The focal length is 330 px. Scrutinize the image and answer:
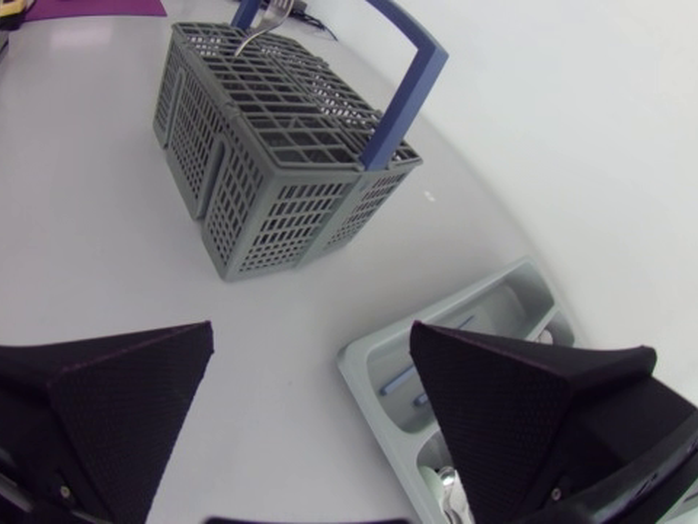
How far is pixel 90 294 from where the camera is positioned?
0.175 metres

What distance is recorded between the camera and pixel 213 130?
0.636ft

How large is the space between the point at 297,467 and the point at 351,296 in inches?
6.23

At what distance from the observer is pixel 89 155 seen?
0.228 metres

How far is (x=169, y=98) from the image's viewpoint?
24.1 centimetres

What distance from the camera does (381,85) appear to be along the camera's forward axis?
30.11 inches

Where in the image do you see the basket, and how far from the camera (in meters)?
[271,160], 0.162 meters

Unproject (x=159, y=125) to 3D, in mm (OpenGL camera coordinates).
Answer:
(-191, 138, -276)

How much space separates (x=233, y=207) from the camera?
0.198m

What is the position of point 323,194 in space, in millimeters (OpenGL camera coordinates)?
(-15, 42, -200)

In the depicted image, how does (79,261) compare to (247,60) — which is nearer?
(79,261)

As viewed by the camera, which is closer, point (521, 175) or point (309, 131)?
point (309, 131)

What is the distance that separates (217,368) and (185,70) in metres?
0.227

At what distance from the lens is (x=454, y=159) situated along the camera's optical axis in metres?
0.680

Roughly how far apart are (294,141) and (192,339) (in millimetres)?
135

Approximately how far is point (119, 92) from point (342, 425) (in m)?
0.431

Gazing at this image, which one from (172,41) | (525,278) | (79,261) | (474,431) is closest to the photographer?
(474,431)

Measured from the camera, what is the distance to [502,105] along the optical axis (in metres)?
0.622
